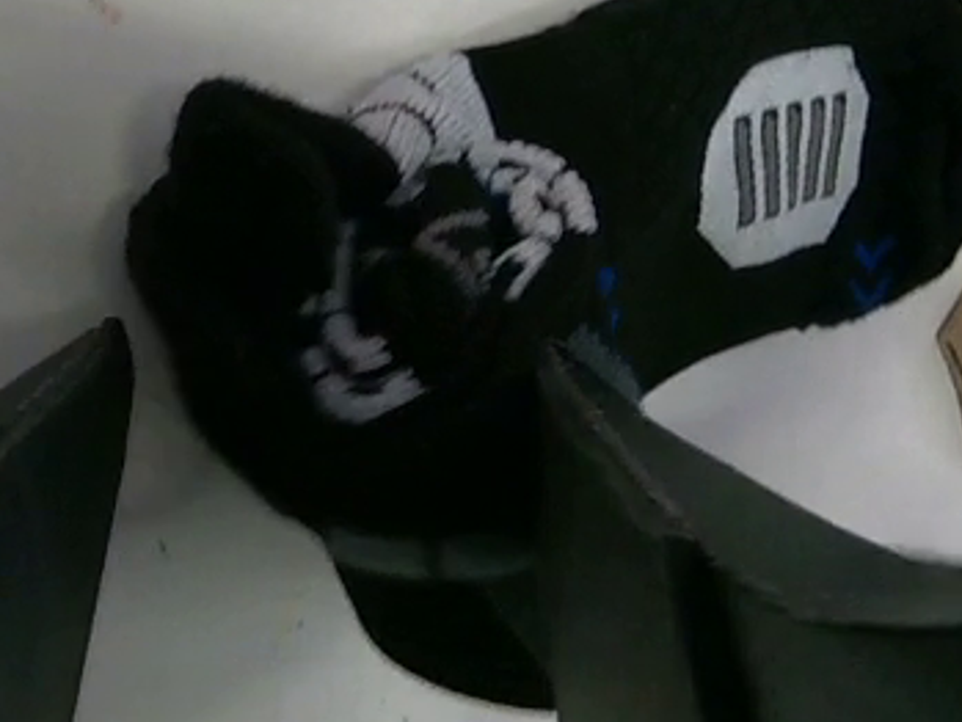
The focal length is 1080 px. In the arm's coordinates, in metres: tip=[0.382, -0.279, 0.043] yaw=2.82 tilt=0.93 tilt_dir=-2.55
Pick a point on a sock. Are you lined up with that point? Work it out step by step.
Sock: at (745, 152)
Where the gripper would land if it went straight down: (322, 358)
Error right in the picture: about 0.110 m
Error up in the picture: about 0.021 m
Picture right, in the arm's axes = (cos(yaw), sin(yaw)) = (cos(2.82), sin(2.82)) = (-0.949, 0.316)
Picture up, in the arm's axes = (-sin(yaw), cos(yaw)) = (-0.316, -0.949)
Move = error right * picture right + error up * picture up = 0.110 * (-0.949, 0.316) + 0.021 * (-0.316, -0.949) = (-0.111, 0.015) m
Target = tip + move = (0.382, -0.279) + (-0.111, 0.015) = (0.271, -0.264) m
Distance to move = sqrt((-0.111)^2 + 0.015^2) = 0.112 m
Lined up (within 0.02 m)? 0.112 >= 0.02, so no
